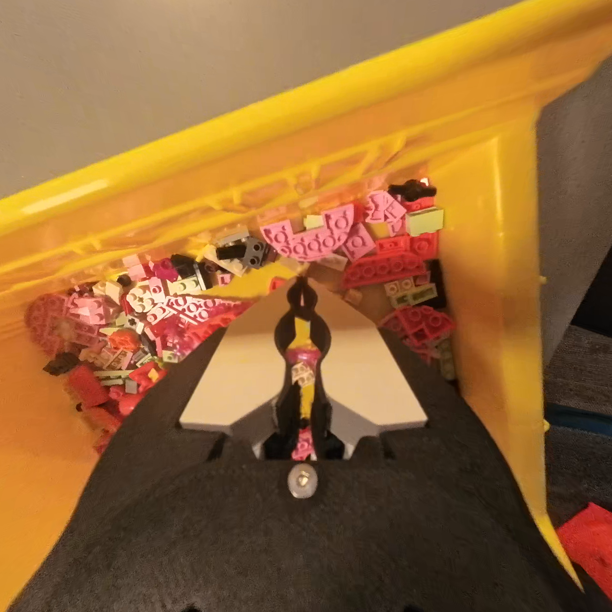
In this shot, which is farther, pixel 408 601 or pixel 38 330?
pixel 38 330

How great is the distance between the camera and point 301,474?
52mm

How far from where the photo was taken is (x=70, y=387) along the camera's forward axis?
0.17m

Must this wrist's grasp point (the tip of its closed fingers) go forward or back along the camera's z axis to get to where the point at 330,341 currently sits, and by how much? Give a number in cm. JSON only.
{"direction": "back", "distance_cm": 6.0}

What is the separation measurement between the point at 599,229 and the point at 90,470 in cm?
35.5

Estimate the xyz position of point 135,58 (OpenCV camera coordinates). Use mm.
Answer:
(-84, -122, 127)

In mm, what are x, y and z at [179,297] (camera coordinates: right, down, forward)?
(-77, -5, 156)

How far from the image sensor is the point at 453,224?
0.402 ft

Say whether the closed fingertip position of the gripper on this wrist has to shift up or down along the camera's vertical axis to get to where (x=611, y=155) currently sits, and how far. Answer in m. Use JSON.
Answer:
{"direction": "up", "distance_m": 0.061}

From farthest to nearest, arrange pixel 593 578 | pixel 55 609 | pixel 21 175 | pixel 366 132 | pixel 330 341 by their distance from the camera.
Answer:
pixel 593 578 > pixel 21 175 > pixel 330 341 > pixel 366 132 > pixel 55 609

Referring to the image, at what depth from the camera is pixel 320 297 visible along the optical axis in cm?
11.5

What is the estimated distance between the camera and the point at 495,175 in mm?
92

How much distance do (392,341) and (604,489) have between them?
1.64 m

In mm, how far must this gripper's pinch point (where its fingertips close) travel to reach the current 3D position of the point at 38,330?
175

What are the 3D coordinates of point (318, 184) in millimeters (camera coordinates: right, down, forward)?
(4, -42, 88)

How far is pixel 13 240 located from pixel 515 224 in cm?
15.2

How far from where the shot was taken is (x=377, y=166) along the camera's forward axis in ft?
0.28

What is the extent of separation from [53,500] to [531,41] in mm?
283

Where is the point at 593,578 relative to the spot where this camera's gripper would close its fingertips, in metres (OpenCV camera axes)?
(1.046, 1.005, 0.781)

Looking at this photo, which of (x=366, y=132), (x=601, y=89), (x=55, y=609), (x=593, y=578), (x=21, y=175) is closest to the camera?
(x=55, y=609)

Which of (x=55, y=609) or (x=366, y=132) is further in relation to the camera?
(x=366, y=132)

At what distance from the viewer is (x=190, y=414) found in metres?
0.07

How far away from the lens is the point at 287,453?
0.592 ft

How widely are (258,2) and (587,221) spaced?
19.9 cm

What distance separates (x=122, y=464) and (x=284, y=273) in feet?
0.38

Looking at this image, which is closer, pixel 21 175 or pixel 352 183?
pixel 352 183

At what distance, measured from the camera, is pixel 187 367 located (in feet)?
0.26
